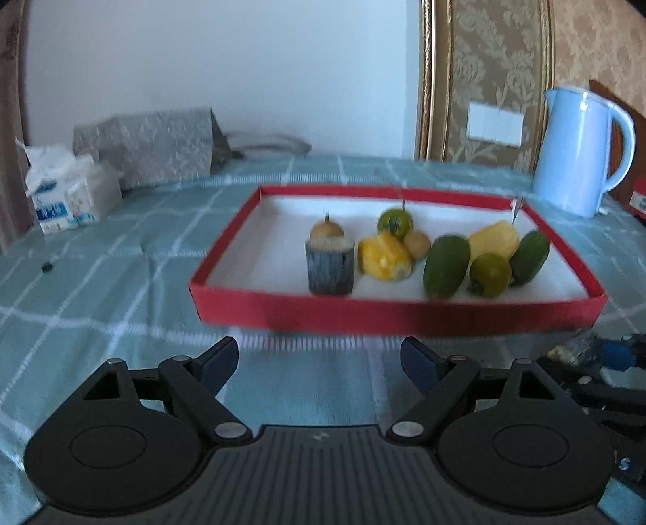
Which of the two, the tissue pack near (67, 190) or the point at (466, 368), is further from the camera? the tissue pack near (67, 190)
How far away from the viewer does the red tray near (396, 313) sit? 17.1 centimeters
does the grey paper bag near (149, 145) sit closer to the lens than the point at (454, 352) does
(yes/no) no
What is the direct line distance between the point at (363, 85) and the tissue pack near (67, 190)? 66.8 centimeters
